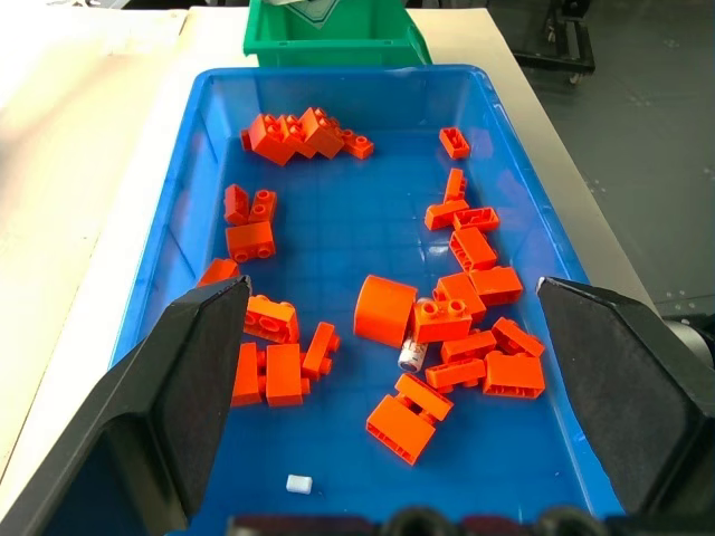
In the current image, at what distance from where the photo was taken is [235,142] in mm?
360

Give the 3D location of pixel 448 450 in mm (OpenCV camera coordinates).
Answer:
(44, 89, 215)

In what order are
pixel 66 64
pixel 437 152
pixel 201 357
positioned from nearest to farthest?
1. pixel 201 357
2. pixel 437 152
3. pixel 66 64

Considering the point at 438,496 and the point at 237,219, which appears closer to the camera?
the point at 438,496

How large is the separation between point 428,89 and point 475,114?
4.7 centimetres

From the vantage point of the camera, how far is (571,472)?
0.686 ft

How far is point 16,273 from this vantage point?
11.17 inches

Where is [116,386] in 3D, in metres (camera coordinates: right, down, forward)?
(-0.034, 0.017, 0.062)

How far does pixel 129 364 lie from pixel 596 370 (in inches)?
3.10

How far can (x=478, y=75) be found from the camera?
336 millimetres

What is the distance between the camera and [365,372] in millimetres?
239

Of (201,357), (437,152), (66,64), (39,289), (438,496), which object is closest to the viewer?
(201,357)

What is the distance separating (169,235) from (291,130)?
0.141 meters

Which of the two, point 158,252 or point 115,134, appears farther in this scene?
point 115,134

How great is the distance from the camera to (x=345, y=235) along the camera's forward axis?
0.301 meters

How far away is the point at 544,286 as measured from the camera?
0.101 metres

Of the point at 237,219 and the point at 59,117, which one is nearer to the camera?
the point at 237,219

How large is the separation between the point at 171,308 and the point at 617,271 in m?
0.297

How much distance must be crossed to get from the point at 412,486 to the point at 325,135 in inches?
9.67

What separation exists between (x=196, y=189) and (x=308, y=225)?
0.077 metres

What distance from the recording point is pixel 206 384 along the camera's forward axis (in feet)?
0.243

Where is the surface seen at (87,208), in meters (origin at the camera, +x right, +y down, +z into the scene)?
(-0.199, -0.045, 0.319)

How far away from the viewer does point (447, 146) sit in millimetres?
353
